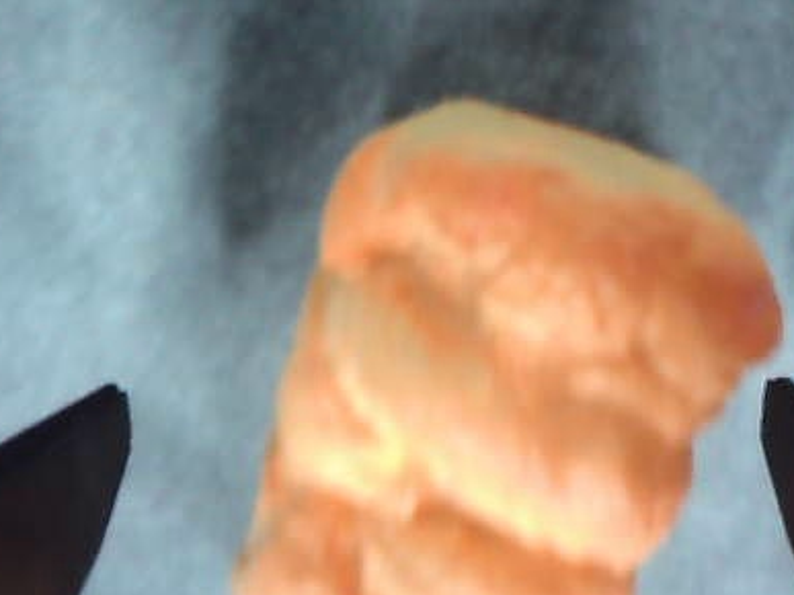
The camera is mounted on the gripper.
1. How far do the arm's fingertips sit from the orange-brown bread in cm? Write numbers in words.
Two centimetres
